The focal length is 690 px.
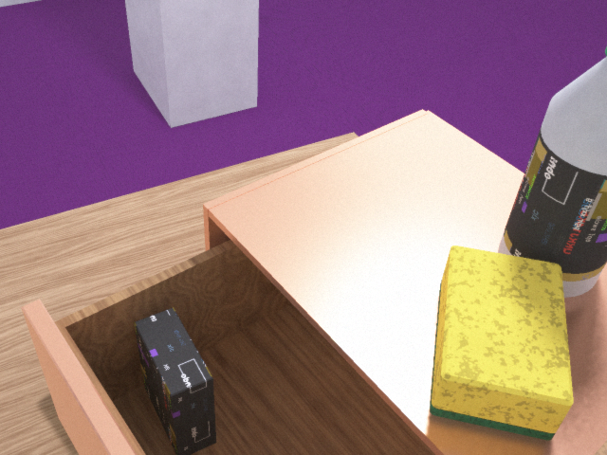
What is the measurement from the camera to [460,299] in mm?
388

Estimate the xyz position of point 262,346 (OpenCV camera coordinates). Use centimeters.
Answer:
(-3.4, 9.8, 56.7)

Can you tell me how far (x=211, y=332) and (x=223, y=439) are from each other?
86mm

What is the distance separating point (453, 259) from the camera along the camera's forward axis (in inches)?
16.15

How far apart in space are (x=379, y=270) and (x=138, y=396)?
0.709 ft

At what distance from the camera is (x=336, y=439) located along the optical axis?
0.510 metres

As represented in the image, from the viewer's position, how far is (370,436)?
1.686ft

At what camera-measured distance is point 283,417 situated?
520mm

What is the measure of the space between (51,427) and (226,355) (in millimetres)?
229

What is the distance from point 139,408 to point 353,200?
0.224m

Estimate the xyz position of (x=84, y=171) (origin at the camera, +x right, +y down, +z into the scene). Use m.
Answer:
(-0.756, -0.195, 2.367)

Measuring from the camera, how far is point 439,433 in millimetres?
366

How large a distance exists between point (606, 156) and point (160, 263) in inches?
22.61

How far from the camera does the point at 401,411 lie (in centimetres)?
37.5

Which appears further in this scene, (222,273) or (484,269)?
(222,273)

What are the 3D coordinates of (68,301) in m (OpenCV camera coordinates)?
(-0.267, 0.085, 0.778)

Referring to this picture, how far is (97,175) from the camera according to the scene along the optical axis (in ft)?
7.717

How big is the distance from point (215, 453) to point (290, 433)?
0.186 ft

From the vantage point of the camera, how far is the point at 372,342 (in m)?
0.407
